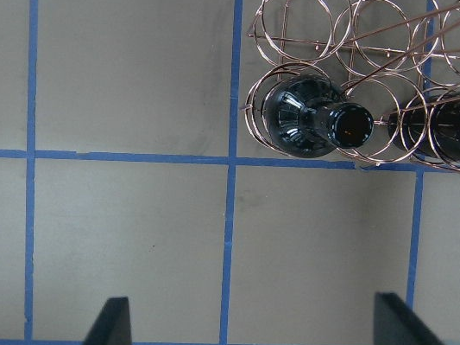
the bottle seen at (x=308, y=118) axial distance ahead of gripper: 6.1 inches
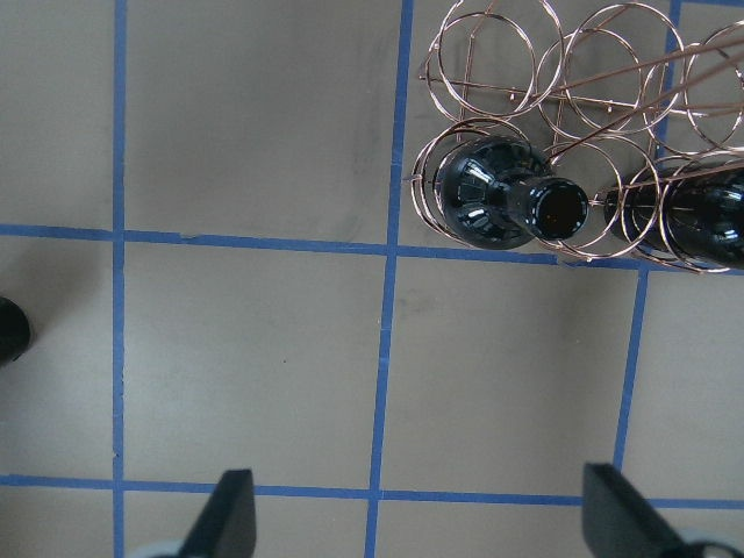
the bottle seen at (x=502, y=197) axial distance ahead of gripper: 5.8 inches
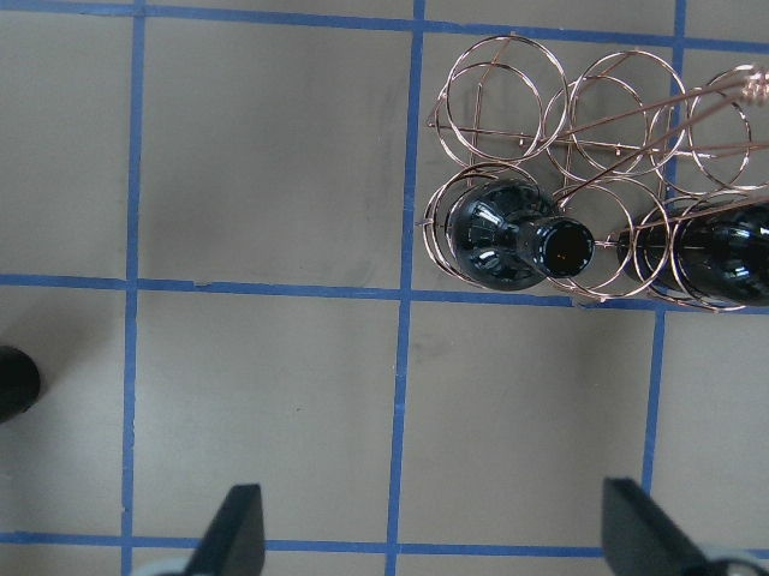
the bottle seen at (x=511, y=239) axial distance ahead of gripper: 6.5 inches
